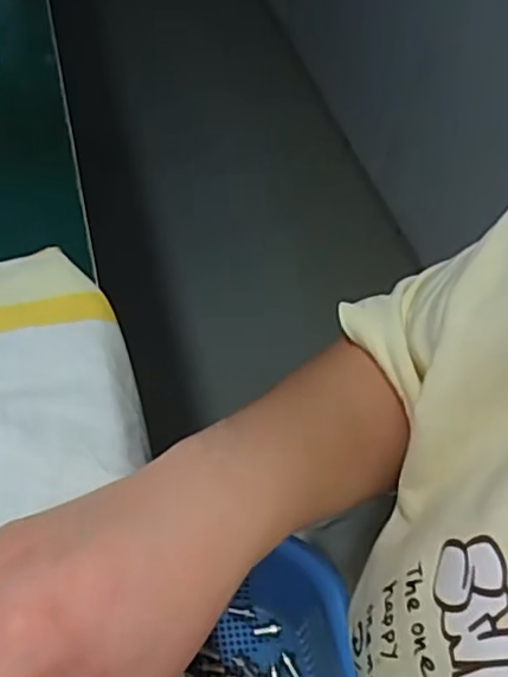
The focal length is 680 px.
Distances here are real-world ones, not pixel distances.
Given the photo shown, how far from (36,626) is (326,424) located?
0.16 m

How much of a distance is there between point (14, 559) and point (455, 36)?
1332 mm

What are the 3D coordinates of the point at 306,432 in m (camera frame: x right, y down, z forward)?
(0.020, 0.041, 0.293)

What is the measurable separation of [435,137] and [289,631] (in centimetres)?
139.5

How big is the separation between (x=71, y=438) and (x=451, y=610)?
0.16m

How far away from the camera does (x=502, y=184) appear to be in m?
1.75

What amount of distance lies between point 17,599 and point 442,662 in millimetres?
139

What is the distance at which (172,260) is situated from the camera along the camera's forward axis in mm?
2179

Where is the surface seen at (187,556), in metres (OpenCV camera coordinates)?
(-0.022, 0.072, 0.215)

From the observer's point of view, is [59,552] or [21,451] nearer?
[59,552]

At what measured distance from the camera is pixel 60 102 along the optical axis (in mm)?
458

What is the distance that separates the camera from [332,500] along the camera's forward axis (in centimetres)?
29.4

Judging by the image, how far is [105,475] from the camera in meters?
0.28

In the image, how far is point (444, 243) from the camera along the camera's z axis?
1.76 m

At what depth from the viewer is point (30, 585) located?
7.38 inches

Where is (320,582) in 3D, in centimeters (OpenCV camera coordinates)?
(3.2, 12.6, 35.0)

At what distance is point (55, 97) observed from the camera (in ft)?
1.51

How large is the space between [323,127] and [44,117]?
135.8 cm

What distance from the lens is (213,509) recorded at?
0.23 metres
